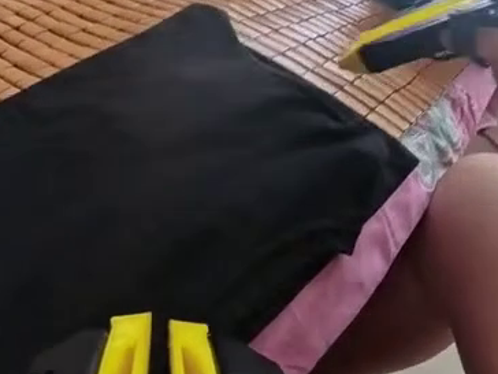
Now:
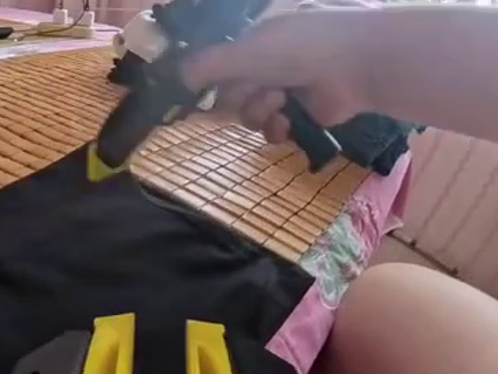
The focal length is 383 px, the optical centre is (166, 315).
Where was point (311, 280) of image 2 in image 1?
[413, 158]
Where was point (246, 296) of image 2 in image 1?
[360, 164]
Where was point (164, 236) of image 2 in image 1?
[277, 101]
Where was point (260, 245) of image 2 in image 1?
[364, 118]
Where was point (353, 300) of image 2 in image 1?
[448, 187]
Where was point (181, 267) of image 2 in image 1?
[289, 132]
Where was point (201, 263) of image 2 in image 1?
[309, 130]
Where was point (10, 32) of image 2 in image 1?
out of view
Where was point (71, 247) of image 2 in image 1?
[180, 107]
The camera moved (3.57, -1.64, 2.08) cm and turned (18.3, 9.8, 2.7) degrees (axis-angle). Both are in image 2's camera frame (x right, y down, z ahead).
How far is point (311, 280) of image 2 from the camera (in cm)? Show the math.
In image 1: (413, 158)
Lens distortion: too large to triangulate
Depth by eye ~ 38.8 cm
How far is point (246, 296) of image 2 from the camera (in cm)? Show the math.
In image 1: (360, 164)
Lens distortion: too large to triangulate
Depth by eye ~ 35.0 cm
